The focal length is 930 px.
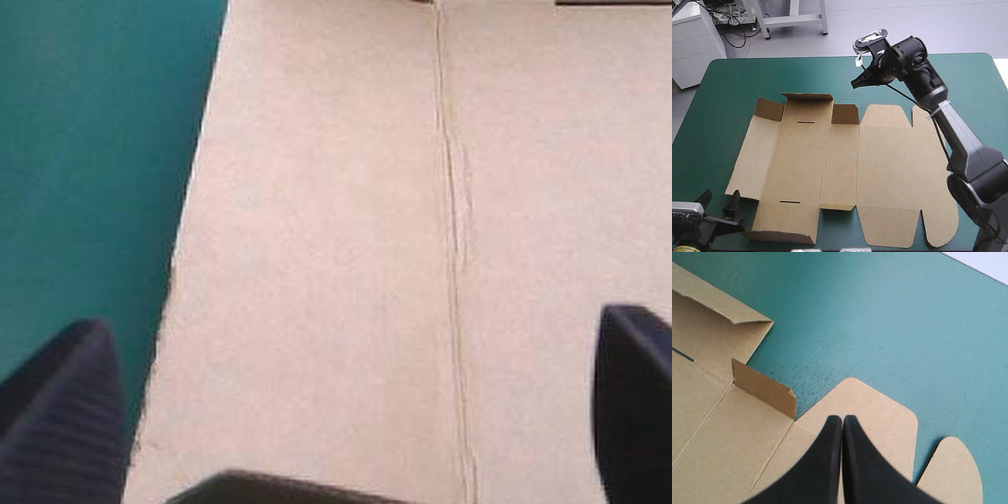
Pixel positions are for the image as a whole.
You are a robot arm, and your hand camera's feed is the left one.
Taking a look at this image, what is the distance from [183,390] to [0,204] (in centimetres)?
13.9

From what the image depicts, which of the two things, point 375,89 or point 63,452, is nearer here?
point 63,452

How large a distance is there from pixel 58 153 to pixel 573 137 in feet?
0.69

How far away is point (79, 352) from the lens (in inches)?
4.21

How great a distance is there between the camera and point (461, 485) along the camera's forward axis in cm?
28.3

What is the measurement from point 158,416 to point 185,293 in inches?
1.66

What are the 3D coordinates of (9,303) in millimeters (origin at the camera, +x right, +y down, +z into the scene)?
(-113, 17, 332)

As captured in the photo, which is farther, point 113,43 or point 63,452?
point 113,43

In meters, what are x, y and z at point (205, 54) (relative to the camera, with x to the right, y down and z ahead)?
(-0.060, -0.092, 0.424)

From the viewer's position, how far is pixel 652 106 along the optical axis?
39.0 cm

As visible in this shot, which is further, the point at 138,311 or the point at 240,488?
the point at 138,311

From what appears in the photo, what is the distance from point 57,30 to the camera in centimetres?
43.8

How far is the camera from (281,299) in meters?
0.30

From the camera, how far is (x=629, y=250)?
0.34m

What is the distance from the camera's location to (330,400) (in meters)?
0.29

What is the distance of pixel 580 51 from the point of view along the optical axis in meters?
0.42

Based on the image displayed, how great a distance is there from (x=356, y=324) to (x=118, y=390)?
0.20 meters
